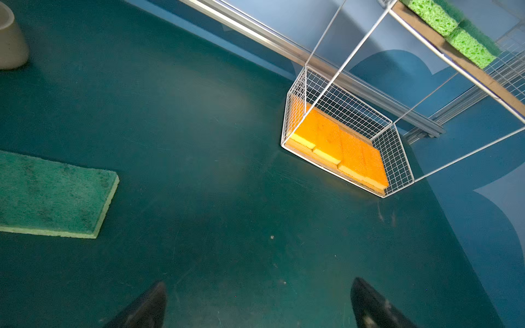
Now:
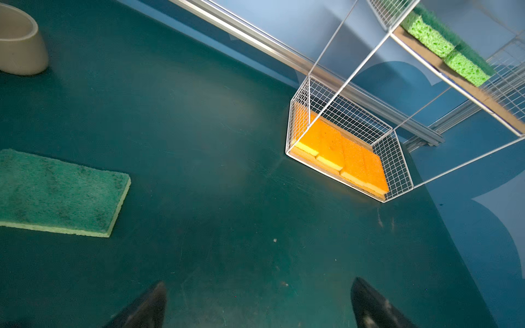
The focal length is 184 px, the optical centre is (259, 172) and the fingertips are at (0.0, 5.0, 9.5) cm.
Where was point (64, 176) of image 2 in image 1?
[46, 175]
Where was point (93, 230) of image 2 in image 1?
[78, 231]
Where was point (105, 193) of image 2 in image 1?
[90, 192]
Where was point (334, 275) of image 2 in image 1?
[333, 272]
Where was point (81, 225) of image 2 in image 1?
[64, 226]
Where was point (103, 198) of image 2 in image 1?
[89, 197]
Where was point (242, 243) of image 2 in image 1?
[238, 241]
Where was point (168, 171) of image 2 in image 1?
[159, 168]
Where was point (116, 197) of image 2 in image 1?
[102, 196]
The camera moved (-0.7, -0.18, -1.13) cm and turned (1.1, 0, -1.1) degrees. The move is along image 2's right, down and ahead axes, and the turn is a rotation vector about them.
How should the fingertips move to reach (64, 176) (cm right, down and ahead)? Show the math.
In image 1: (46, 175)
Lens distortion: small
Corrected for the turn = (46, 175) rotated by (-1.1, 0, 1.1) degrees = (46, 174)
Parallax in x = 46 - 64 = -18 px
Pixels from centre = 46 - 259 = -213 px
Depth = (focal length * move right - pixels from centre * move ahead) / parallax = (184 * (-0.7) - (-213) * (-1.13)) / (-18) = (-128.8 - 240.69) / (-18) = -369.49 / (-18) = 20.5 cm
Right of the camera = (x - centre x) * depth / focal length = (64 - 259) * 20.5 / 184 = -21.7 cm
Down from the camera = (y - centre y) * depth / focal length = (176 - 172) * 20.5 / 184 = 0.4 cm
Offset = (right, down, depth) - fingertips = (-21.7, 0.4, 20.5) - (0.0, 5.0, 9.5) = (-21.7, -4.6, 11.0) cm
Between the fingers? no
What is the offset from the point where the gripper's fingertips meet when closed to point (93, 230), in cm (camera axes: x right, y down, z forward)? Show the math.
In image 1: (78, 231)
Lens distortion: small
Corrected for the turn = (78, 231) rotated by (-1.1, 0, 1.1) degrees = (76, 231)
Parallax in x = 76 - 93 = -17 px
Pixels from centre = 76 - 259 = -183 px
Depth = (focal length * move right - pixels from centre * move ahead) / parallax = (184 * (-0.7) - (-183) * (-1.13)) / (-17) = (-128.8 - 206.79) / (-17) = -335.59 / (-17) = 19.7 cm
Right of the camera: about -17.9 cm
Down from the camera: about 5.9 cm
Offset = (right, down, depth) - fingertips = (-17.9, 5.9, 19.7) - (0.0, 5.0, 9.5) = (-17.9, 0.9, 10.2) cm
Between the fingers? no
